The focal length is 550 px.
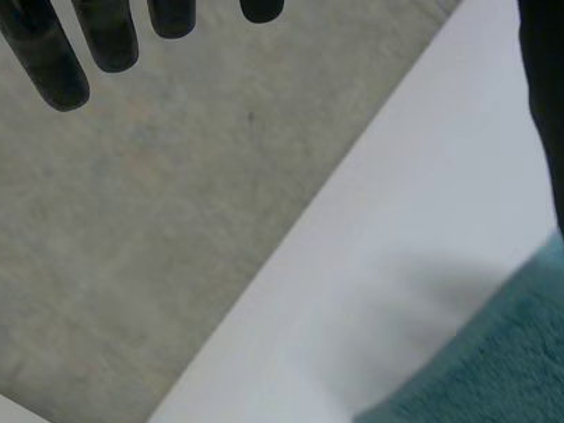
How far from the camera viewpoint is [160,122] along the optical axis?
0.53 m

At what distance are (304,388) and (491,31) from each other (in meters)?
0.33

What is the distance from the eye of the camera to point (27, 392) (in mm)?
529

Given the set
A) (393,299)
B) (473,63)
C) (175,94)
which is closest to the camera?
(393,299)

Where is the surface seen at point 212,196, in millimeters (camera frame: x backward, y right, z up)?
(-548, -70, 14)

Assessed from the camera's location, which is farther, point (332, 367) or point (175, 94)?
point (175, 94)

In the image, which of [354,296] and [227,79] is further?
[227,79]

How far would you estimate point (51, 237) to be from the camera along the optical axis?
0.52 metres

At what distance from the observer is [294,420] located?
12.40 inches

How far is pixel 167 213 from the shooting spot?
540mm

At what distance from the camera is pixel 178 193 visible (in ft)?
1.77

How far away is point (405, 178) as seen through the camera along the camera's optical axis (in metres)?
0.41

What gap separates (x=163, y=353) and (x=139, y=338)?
1.15 inches

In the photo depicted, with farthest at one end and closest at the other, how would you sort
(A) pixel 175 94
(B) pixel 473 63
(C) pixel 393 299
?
(A) pixel 175 94 > (B) pixel 473 63 > (C) pixel 393 299

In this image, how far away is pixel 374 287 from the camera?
0.34 m

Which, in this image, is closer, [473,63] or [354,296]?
[354,296]

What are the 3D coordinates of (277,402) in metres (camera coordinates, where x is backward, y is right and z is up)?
(-0.345, -0.003, -0.122)

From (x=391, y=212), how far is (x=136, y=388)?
1.083ft

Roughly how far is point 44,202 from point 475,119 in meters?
0.38

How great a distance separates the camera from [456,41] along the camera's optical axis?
0.52 m

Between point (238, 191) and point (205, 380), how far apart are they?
185mm

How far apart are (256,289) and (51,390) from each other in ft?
0.75

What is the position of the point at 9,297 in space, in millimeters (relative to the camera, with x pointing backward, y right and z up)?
(-516, -260, -82)
